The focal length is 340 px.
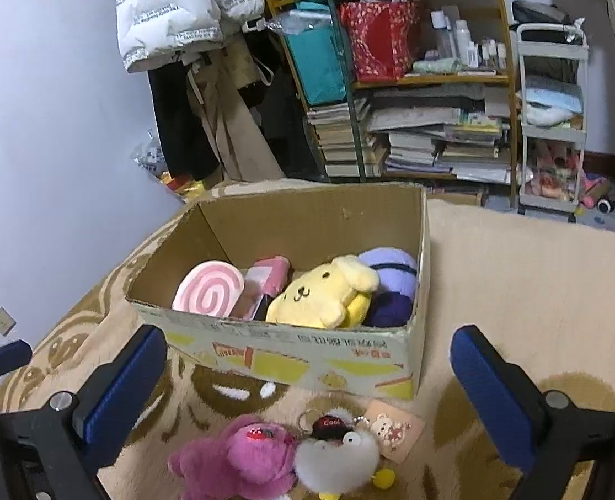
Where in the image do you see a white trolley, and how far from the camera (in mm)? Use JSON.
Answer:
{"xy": [554, 122], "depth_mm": 669}

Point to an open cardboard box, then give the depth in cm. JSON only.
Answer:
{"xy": [311, 358], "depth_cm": 23.0}

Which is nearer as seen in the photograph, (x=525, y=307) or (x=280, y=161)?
(x=525, y=307)

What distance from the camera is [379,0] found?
73.8 cm

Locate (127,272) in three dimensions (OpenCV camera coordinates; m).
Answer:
(-0.317, 0.044, 0.542)

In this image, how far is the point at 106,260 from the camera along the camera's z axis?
1.198 metres

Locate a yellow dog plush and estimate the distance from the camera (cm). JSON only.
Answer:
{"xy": [325, 297], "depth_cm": 24.0}

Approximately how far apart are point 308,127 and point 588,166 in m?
1.059

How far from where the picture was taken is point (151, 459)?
0.864 ft

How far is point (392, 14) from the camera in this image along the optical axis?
0.738 m

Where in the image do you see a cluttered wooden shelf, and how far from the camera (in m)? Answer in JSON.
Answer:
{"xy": [399, 78], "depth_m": 0.868}

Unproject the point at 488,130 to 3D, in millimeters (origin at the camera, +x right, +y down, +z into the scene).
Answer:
(531, -342, 850)

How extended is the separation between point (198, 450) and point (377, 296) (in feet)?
0.630

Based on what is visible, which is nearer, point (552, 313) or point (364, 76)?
point (552, 313)

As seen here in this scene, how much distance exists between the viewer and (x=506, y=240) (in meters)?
0.344

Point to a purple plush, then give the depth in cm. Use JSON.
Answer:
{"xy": [391, 286], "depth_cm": 27.3}

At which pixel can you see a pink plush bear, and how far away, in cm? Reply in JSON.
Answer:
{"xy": [236, 463], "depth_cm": 21.0}

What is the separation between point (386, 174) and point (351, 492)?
1032 millimetres

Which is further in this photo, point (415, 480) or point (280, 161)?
point (280, 161)

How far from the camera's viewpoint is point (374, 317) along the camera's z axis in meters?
0.260

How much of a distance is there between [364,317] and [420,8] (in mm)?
958

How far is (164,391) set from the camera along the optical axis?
1.055ft

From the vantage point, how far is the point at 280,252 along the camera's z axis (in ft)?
1.245
